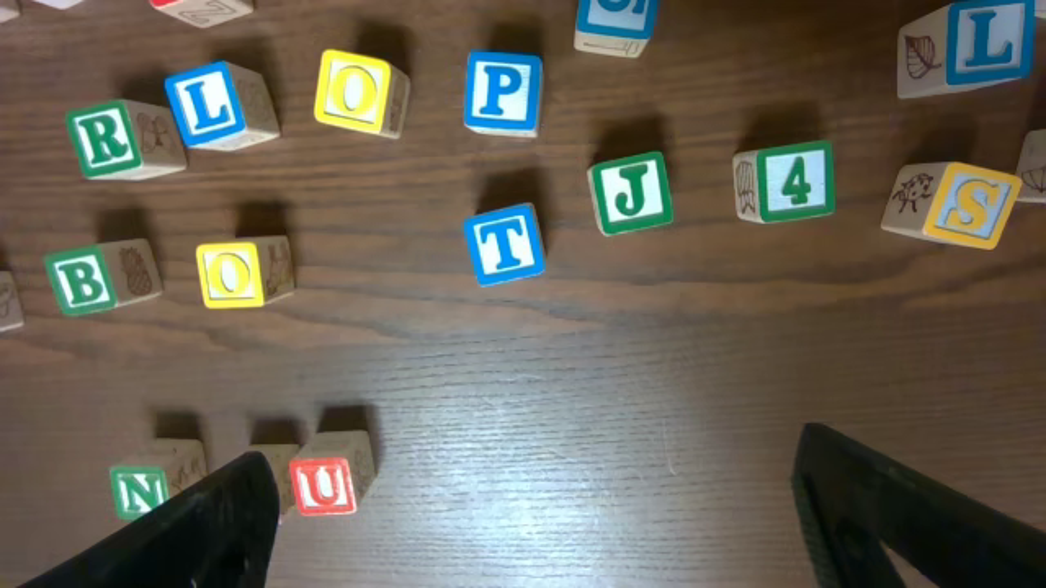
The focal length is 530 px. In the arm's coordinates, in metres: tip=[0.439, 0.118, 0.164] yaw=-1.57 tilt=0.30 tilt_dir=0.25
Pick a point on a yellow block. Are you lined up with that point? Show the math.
Yellow block: pixel (974, 198)
Spot straight below the gripper: (545, 313)
Gap right in the picture ~ 0.171 m
Gap up in the picture ~ 0.056 m
Picture right, in the arm's axes = (cos(yaw), sin(yaw)) = (cos(-1.57), sin(-1.57)) = (0.001, -1.000)
Picture up, in the arm's axes = (-sin(yaw), cos(yaw)) = (1.000, 0.001)
Move = gap right * picture right + gap up * picture up = 0.171 * (0.001, -1.000) + 0.056 * (1.000, 0.001) = (0.056, -0.171) m
Goal = tip + move = (0.439, 0.118) + (0.056, -0.171) = (0.495, -0.053) m
Length of the move = sqrt(0.056**2 + (-0.171)**2) = 0.180 m
Lined up (within 0.02 m)? 0.180 >= 0.02, so no
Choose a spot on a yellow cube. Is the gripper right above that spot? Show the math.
Yellow cube: pixel (365, 89)
Spot straight below the gripper: (545, 313)
Gap right in the picture ~ -0.076 m
Gap up in the picture ~ 0.100 m
Picture right, in the arm's axes = (cos(yaw), sin(yaw)) = (cos(-1.57), sin(-1.57)) = (0.001, -1.000)
Picture up, in the arm's axes = (-sin(yaw), cos(yaw)) = (1.000, 0.001)
Move = gap right * picture right + gap up * picture up = -0.076 * (0.001, -1.000) + 0.100 * (1.000, 0.001) = (0.100, 0.076) m
Goal = tip + move = (0.439, 0.118) + (0.100, 0.076) = (0.539, 0.194) m
Length of the move = sqrt(0.100**2 + 0.076**2) = 0.126 m
Lined up (within 0.02 m)? 0.126 >= 0.02, so no
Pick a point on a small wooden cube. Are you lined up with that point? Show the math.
Small wooden cube: pixel (103, 275)
Spot straight below the gripper: (545, 313)
Gap right in the picture ~ -0.206 m
Gap up in the picture ~ 0.019 m
Picture right, in the arm's axes = (cos(yaw), sin(yaw)) = (cos(-1.57), sin(-1.57)) = (0.001, -1.000)
Picture up, in the arm's axes = (-sin(yaw), cos(yaw)) = (1.000, 0.001)
Move = gap right * picture right + gap up * picture up = -0.206 * (0.001, -1.000) + 0.019 * (1.000, 0.001) = (0.019, 0.206) m
Goal = tip + move = (0.439, 0.118) + (0.019, 0.206) = (0.458, 0.324) m
Length of the move = sqrt(0.019**2 + 0.206**2) = 0.207 m
Lined up (within 0.02 m)? 0.207 >= 0.02, so no
